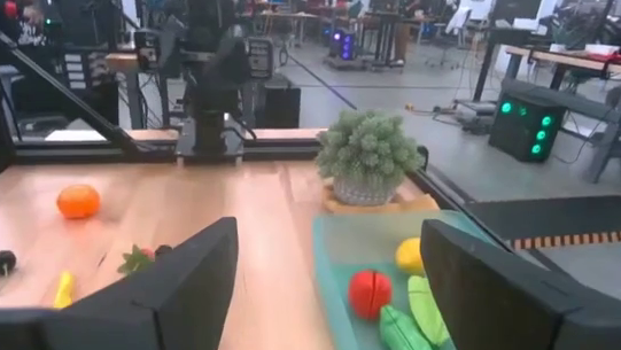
Prompt: Measure the straight-line distance from the point at [270, 60] to the point at [78, 6]. Report lengths in mm.
Response: 1801 mm

Prompt: Given the point at [458, 4] and the point at [395, 124], return the one closer to the camera.
Response: the point at [395, 124]

Prompt: In this photo, does the point at [270, 60] lie less than 200 mm from the point the shot was taken from? Yes or no?
Response: no

Prompt: How far is the point at [234, 195] from me, looking through this camera (mm)?
Response: 595 mm

